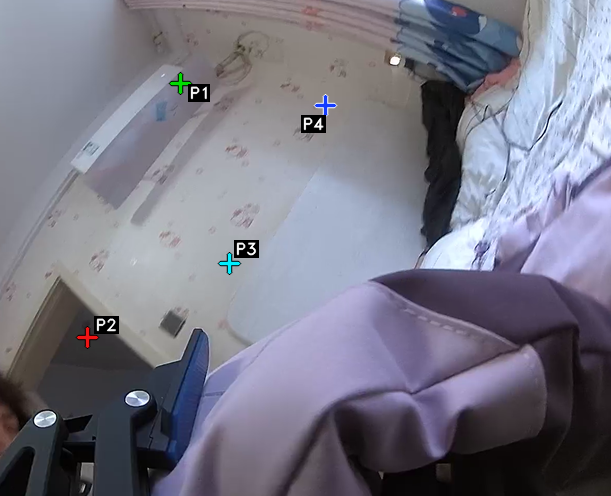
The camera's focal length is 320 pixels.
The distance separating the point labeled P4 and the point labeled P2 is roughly 2.3m.
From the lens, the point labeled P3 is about 1.2m away.
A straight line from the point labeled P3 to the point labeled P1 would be 1.0m long.
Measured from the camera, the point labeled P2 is 2.0m away.
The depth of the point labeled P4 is 1.5m.
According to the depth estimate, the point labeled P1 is 1.4m from the camera.
